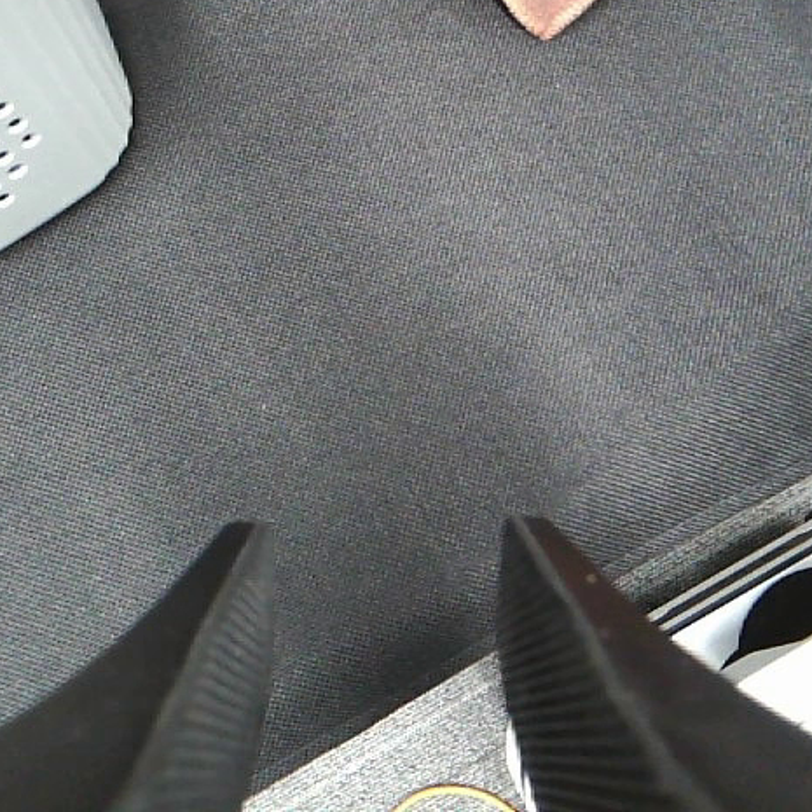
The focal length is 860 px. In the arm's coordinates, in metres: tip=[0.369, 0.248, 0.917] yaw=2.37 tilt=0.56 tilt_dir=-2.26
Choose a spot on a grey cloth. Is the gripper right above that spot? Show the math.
Grey cloth: at (416, 271)
Spot straight below the gripper: (398, 548)
Error right in the picture: about 0.006 m
Error up in the picture: about 0.101 m
Picture right, in the arm's axes = (cos(yaw), sin(yaw)) = (cos(2.37), sin(2.37)) = (-0.717, 0.697)
Picture up, in the arm's axes = (-sin(yaw), cos(yaw)) = (-0.697, -0.717)
Move = error right * picture right + error up * picture up = 0.006 * (-0.717, 0.697) + 0.101 * (-0.697, -0.717) = (-0.075, -0.068) m
Goal = tip + move = (0.369, 0.248) + (-0.075, -0.068) = (0.294, 0.180) m
Length of the move = sqrt((-0.075)^2 + (-0.068)^2) = 0.101 m
Lined up (within 0.02 m)? 0.101 >= 0.02, so no
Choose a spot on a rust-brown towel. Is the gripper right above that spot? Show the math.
Rust-brown towel: at (545, 7)
Spot straight below the gripper: (398, 548)
Error right in the picture: about 0.057 m
Error up in the picture: about 0.207 m
Picture right, in the arm's axes = (cos(yaw), sin(yaw)) = (cos(2.37), sin(2.37)) = (-0.717, 0.697)
Picture up, in the arm's axes = (-sin(yaw), cos(yaw)) = (-0.697, -0.717)
Move = error right * picture right + error up * picture up = 0.057 * (-0.717, 0.697) + 0.207 * (-0.697, -0.717) = (-0.185, -0.109) m
Goal = tip + move = (0.369, 0.248) + (-0.185, -0.109) = (0.184, 0.139) m
Length of the move = sqrt((-0.185)^2 + (-0.109)^2) = 0.215 m
Lined up (within 0.02 m)? 0.215 >= 0.02, so no
